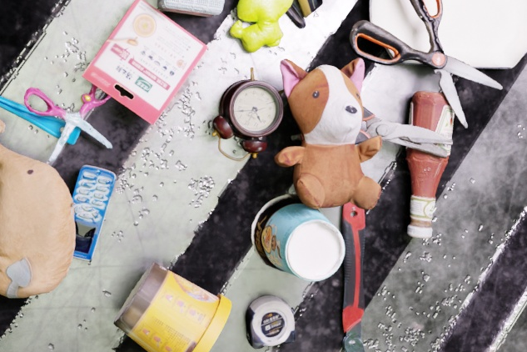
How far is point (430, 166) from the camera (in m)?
1.05
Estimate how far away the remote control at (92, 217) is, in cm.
99.7
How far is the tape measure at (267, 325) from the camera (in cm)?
105.2
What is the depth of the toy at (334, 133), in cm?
99.2
